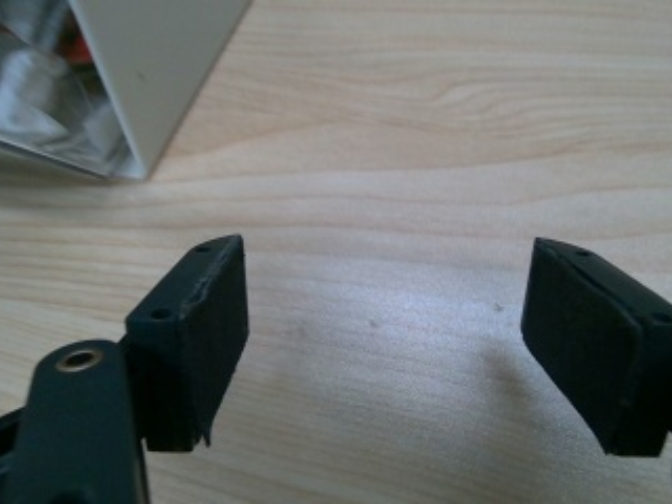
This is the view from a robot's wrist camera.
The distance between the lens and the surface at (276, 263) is 13.4 cm.
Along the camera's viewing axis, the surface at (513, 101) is 15.8 cm out.
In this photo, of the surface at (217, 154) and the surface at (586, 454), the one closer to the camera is the surface at (586, 454).
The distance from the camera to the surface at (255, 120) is 16.5 cm.
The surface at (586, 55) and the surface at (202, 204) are 14.9 cm apart.
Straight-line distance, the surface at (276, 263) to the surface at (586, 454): 9.1 cm.
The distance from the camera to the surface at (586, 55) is 16.6 cm.
